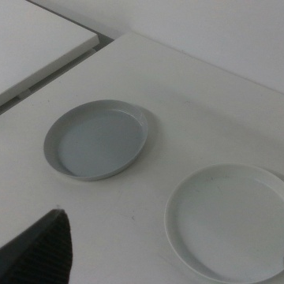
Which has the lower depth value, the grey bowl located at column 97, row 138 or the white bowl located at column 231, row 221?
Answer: white bowl
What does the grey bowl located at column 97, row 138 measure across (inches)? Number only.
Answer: 7.1
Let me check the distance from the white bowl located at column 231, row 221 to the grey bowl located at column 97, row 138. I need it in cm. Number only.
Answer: 27.3
